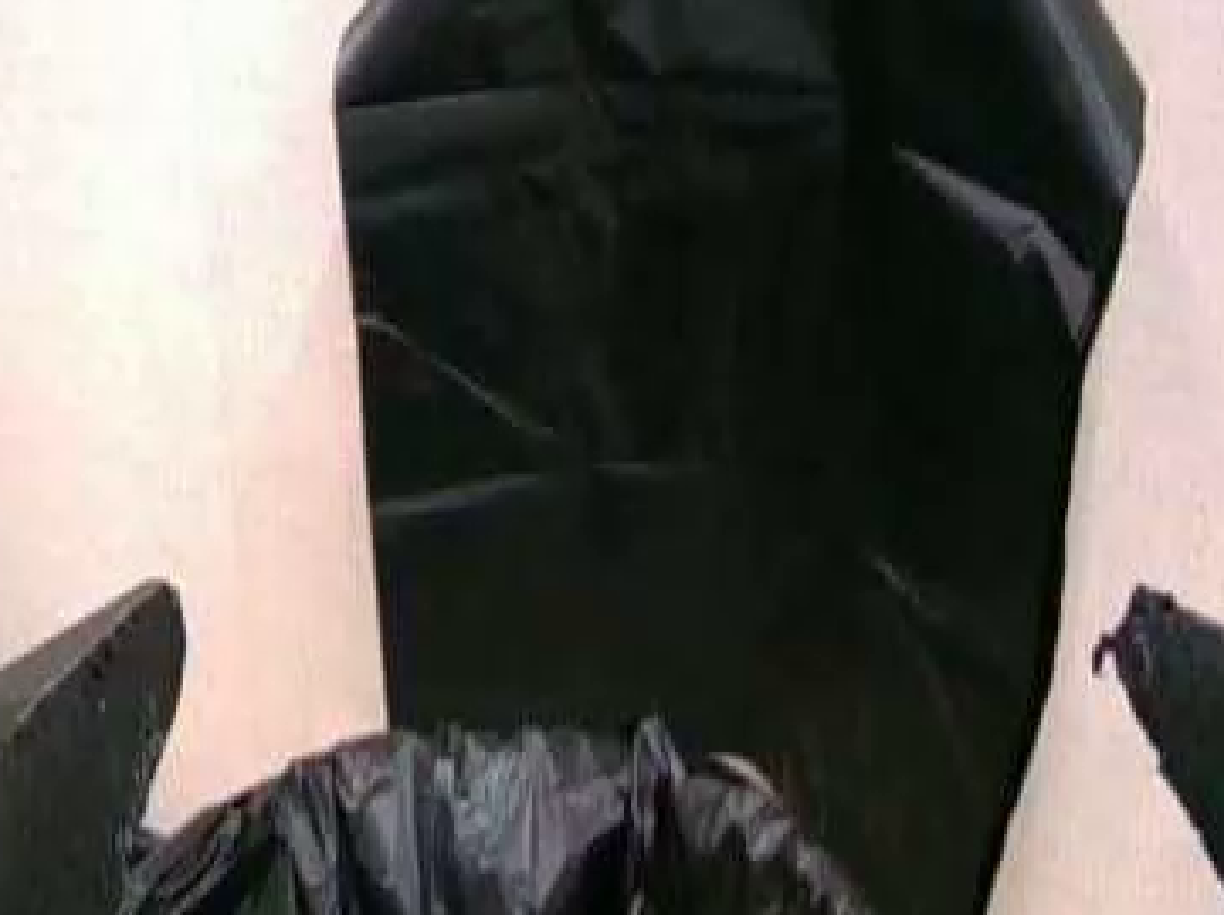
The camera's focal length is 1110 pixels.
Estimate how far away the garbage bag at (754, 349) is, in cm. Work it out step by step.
True size ≈ 25.2 cm
Opposite edges: (355, 280), (1073, 404)
Apparent size = √((1073 − 355)² + (404 − 280)²) = 729 px
Distance = focal length × true size ÷ apparent size = 1110 × 25.2 ÷ 729 = 38.4 cm
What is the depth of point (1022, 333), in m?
0.336
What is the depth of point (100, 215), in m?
0.561
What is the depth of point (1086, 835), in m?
0.467
